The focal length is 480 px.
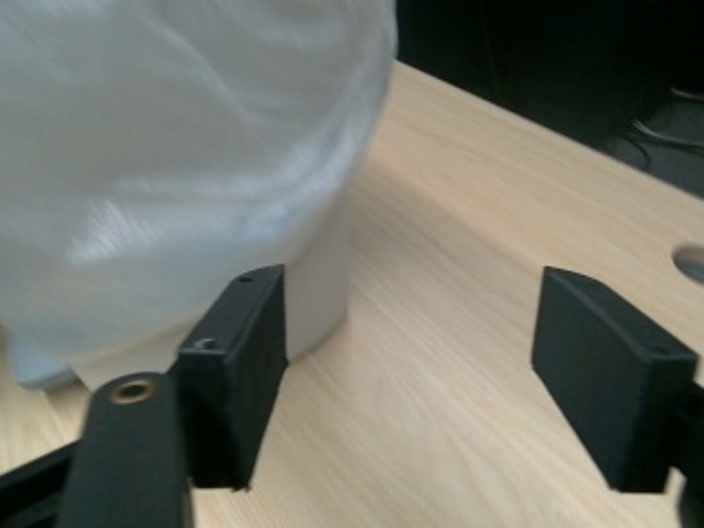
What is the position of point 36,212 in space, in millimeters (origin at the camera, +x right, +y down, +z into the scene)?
(-101, -16, 154)

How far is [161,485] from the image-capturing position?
5.1 cm

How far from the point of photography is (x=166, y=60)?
0.478 feet

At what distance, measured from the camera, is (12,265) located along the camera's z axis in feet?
0.543

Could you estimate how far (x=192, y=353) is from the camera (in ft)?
0.228

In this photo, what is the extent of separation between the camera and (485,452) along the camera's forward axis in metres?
0.264

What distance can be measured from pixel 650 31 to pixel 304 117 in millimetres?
1735

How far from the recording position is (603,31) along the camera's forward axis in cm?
134.8

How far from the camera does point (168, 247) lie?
180mm

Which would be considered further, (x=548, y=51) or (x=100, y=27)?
(x=548, y=51)

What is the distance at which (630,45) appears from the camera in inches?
56.68

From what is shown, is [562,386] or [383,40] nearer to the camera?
[562,386]

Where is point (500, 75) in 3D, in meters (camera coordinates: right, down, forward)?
(0.497, -0.630, 1.583)

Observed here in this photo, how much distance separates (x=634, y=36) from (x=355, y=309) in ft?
5.122

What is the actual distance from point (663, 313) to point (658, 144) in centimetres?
173.1

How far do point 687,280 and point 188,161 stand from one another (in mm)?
362

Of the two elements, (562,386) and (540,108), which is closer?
(562,386)

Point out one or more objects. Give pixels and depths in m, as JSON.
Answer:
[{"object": "liner", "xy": [119, 155], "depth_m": 0.155}]
